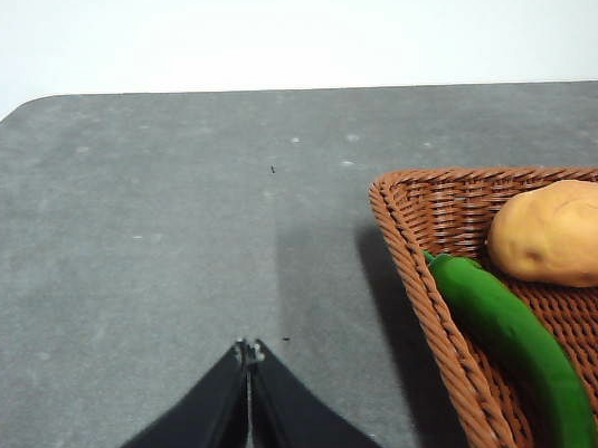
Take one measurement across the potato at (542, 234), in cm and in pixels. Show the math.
True size: about 5.6 cm
Edges: (542, 188), (542, 280)
Apparent size = 280 - 188 = 92 px
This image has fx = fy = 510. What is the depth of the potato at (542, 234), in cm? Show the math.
Distance from the camera = focal length * true size / apparent size = 510 * 5.6 / 92 = 31.0 cm
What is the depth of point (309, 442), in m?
0.08
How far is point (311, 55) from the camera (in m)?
0.73
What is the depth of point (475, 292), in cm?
27.3
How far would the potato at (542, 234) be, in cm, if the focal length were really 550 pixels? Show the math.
Distance from the camera = focal length * true size / apparent size = 550 * 5.6 / 92 = 33.5 cm
